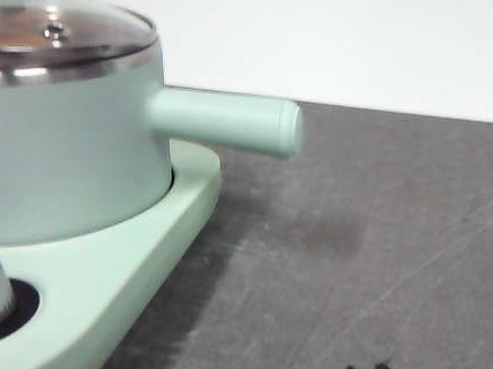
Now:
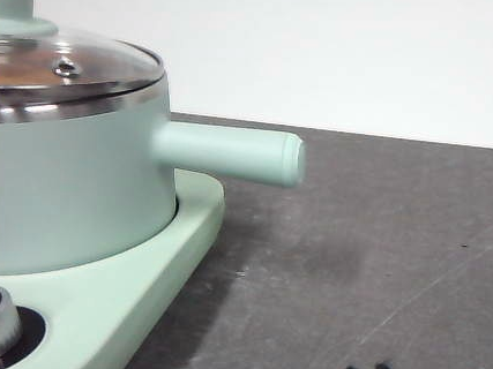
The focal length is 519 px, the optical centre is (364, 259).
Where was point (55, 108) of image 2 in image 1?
[45, 72]
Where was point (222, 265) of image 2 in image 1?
[219, 239]
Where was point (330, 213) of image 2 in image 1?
[329, 187]
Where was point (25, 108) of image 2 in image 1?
[14, 72]
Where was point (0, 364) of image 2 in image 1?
out of view
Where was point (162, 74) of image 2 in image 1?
[154, 38]
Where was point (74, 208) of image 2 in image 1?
[66, 178]
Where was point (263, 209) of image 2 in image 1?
[261, 183]
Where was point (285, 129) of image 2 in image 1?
[283, 100]
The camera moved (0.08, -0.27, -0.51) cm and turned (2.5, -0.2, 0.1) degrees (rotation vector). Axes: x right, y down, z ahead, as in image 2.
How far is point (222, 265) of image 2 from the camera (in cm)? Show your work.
Same point in image 1: (219, 239)
Lens distortion: small
Without the rotation = (219, 239) rotated by (-2.5, 0.2, -0.1) degrees = (221, 262)
Parallax in y = 262 - 265 = -3 px, too small to triangulate
Depth ≈ 39.7 cm
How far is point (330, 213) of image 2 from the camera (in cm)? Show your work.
Same point in image 1: (329, 187)
Lens distortion: small
Without the rotation = (329, 187) rotated by (-2.5, 0.2, -0.1) degrees = (331, 210)
Parallax in y = 210 - 213 = -3 px, too small to triangulate
Depth ≈ 48.9 cm
